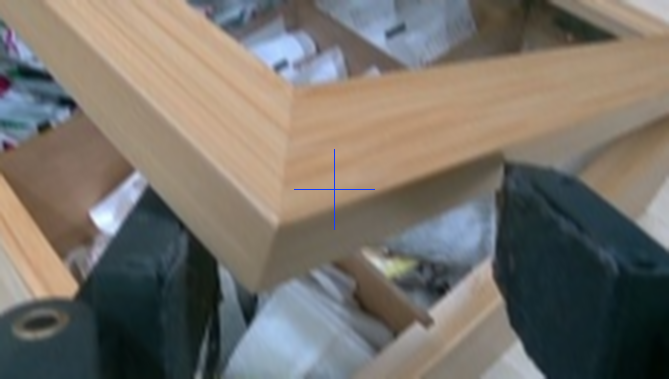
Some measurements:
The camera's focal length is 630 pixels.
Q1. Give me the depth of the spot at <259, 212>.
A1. 2.8 inches.

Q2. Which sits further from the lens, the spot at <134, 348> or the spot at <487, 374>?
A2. The spot at <487, 374>.

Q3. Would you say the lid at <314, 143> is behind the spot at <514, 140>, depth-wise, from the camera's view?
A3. No.

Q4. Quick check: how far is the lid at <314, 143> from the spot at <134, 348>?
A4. 1.4 inches.

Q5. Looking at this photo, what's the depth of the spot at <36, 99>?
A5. 9.4 inches.

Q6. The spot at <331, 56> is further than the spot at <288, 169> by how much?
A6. 7.1 inches.

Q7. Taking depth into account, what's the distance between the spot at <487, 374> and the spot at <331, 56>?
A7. 5.5 inches.

